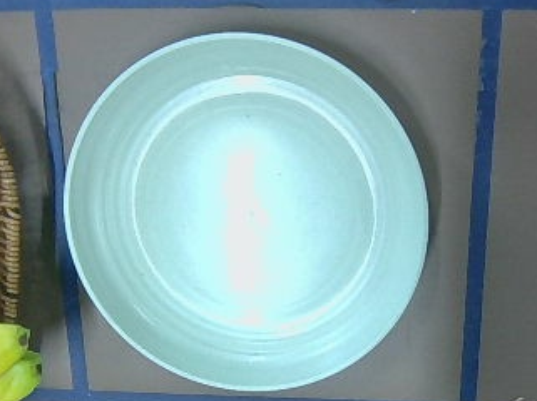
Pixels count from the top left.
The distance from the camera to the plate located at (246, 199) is 17.2 inches.
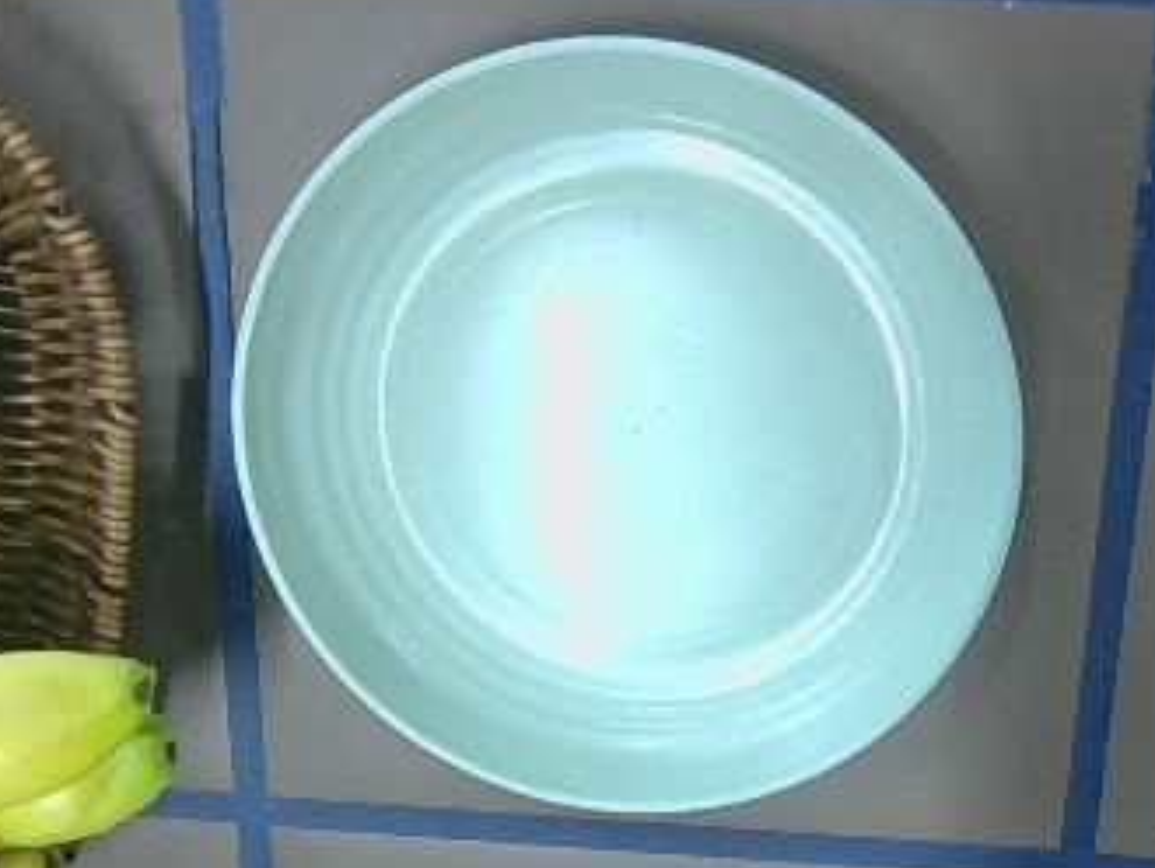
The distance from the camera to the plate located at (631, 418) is 16.7 inches.
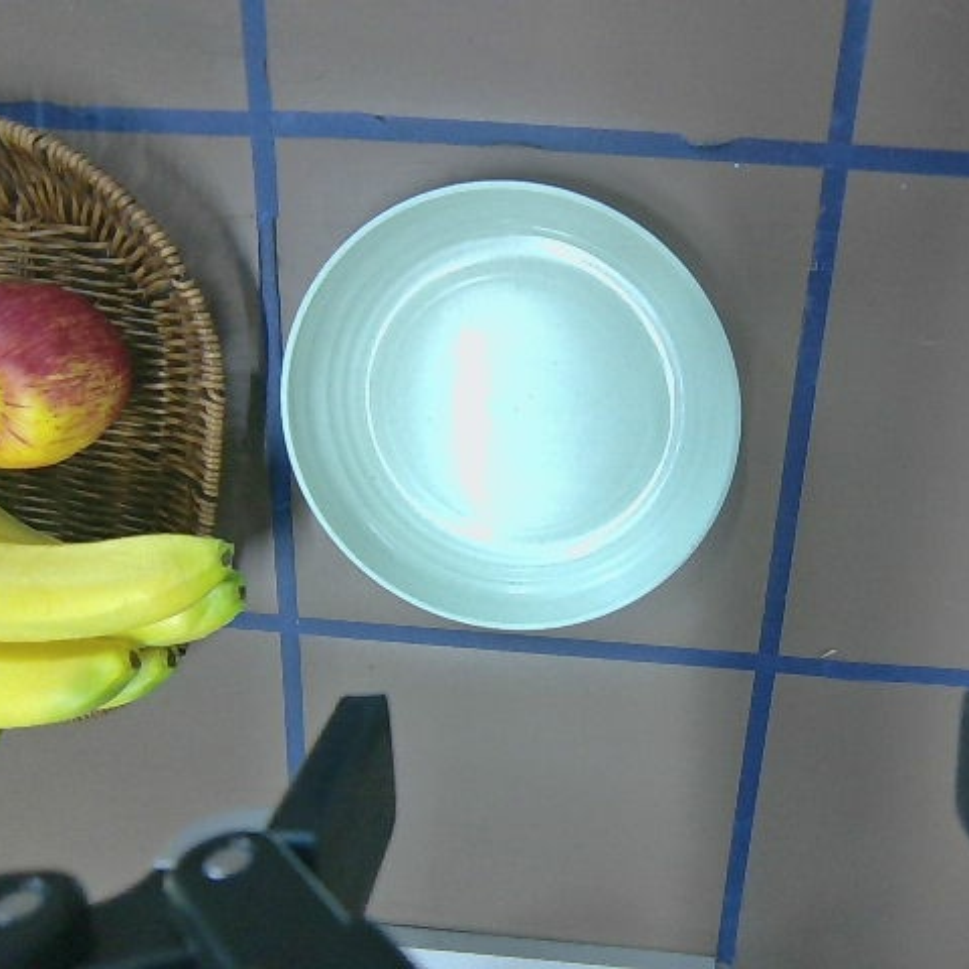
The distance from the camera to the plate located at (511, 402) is 16.5 inches.
